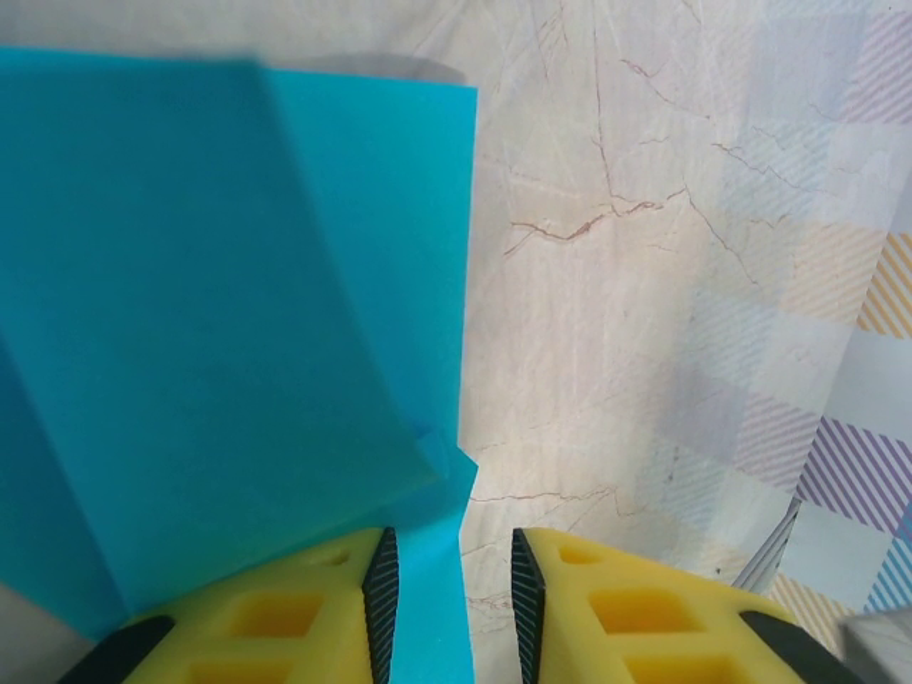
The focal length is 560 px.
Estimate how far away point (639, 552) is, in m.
0.204
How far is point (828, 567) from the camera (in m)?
0.541
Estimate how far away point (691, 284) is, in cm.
16.2
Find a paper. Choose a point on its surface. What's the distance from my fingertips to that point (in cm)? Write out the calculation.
Where the fingertips would meet: pixel (452, 555), depth ≈ 9.3 cm
Paper: pixel (197, 335), depth ≈ 5.9 cm
Ahead = object depth − fingertip depth = 5.9 − 9.3 = -3.4 cm
Right of the fingertips ≈ -2.7 cm
Down from the fingertips ≈ -3.6 cm
Total distance = √(ahead² + right² + down²) = √((-3.4)² + (-2.7)² + (-3.6)²) = 5.6 cm
